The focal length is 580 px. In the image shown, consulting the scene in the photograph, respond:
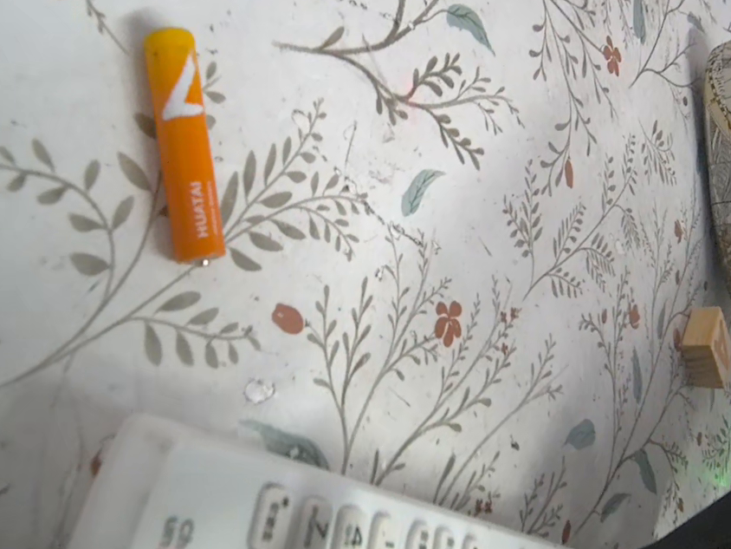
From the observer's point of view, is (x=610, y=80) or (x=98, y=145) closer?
(x=98, y=145)

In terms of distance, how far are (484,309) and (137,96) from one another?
0.126 metres

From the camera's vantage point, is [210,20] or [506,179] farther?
[506,179]

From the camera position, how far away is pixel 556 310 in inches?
9.08

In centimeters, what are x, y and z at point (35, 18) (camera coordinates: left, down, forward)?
(6.0, -4.4, 10.2)

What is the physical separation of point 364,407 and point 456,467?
0.045 meters

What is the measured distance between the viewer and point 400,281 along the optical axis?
168mm

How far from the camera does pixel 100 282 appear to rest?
0.353ft

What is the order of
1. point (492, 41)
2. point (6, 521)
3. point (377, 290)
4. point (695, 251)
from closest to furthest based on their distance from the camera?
1. point (6, 521)
2. point (377, 290)
3. point (492, 41)
4. point (695, 251)

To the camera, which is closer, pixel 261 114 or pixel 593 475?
pixel 261 114

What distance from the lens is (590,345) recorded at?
0.817 feet

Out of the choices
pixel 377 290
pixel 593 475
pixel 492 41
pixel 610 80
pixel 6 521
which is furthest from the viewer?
pixel 610 80

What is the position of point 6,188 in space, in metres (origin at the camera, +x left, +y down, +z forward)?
(0.062, -0.014, 0.097)

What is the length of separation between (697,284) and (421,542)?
0.289m

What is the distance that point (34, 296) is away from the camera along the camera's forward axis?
99 mm

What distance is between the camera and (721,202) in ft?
1.193

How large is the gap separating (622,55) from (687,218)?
107mm

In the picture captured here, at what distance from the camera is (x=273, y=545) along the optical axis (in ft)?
0.347

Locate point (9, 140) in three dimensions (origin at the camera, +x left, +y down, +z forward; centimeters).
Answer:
(6.2, -2.2, 9.8)

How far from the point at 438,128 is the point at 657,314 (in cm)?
18.5

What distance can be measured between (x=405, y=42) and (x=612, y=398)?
17.2cm

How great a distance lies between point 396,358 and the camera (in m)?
0.164

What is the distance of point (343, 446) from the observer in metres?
0.148
